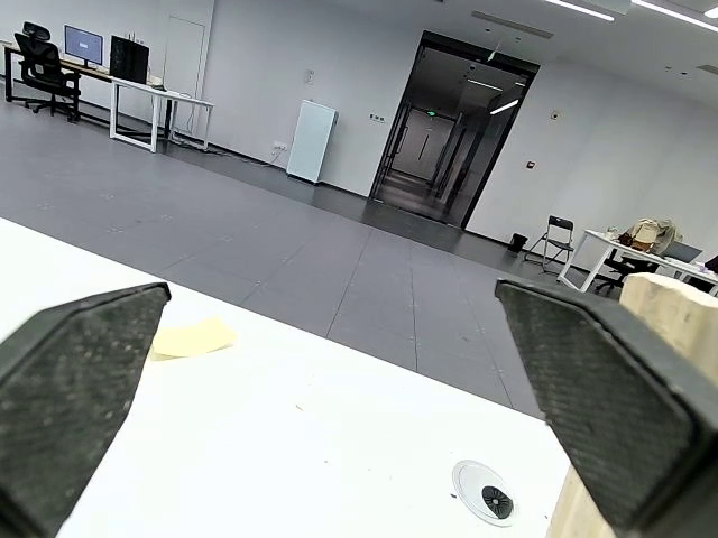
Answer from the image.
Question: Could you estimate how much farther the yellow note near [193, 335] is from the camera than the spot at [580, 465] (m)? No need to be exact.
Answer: 0.31

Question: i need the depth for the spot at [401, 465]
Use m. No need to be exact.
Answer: 0.31

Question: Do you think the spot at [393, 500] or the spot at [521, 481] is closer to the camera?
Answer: spot at [393, 500]

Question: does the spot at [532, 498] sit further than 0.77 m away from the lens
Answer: no

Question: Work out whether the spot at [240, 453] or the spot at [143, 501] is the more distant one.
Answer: spot at [240, 453]

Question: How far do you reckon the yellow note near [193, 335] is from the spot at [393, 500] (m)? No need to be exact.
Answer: 0.26

